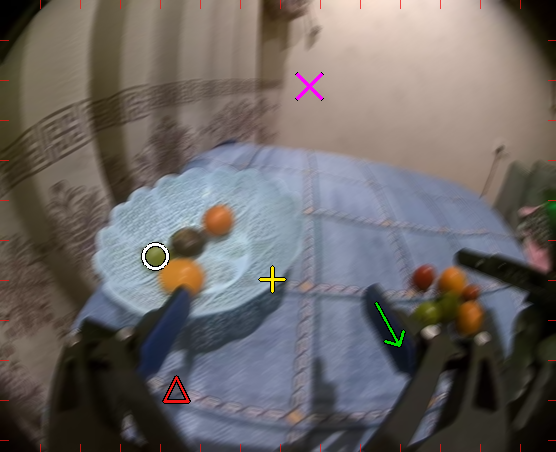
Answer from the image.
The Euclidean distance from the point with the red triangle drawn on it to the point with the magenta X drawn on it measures 1.205 m.
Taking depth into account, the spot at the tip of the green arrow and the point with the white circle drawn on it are 0.218 m apart.
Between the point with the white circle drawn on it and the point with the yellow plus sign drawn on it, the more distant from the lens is the point with the white circle drawn on it.
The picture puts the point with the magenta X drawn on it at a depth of 0.926 m.
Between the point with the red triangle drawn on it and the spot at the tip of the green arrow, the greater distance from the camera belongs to the point with the red triangle drawn on it.
